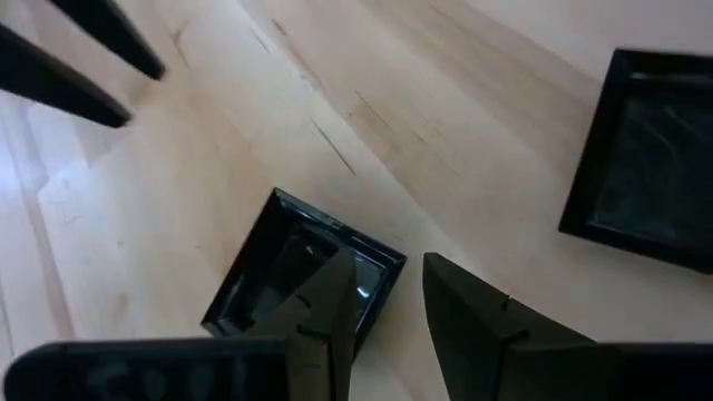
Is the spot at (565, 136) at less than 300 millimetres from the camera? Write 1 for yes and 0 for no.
1
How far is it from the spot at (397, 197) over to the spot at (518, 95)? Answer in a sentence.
In the real scene, the spot at (397, 197) and the spot at (518, 95) are separated by 64 millimetres, point to point.
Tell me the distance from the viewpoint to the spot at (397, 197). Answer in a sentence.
The distance from the camera to the spot at (397, 197) is 151 millimetres.
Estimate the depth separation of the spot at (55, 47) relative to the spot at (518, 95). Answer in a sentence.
In this image, the spot at (55, 47) is behind the spot at (518, 95) by roughly 130 millimetres.
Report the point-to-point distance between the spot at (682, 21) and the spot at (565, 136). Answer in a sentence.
The segment joining the spot at (682, 21) and the spot at (565, 136) has a length of 59 millimetres.
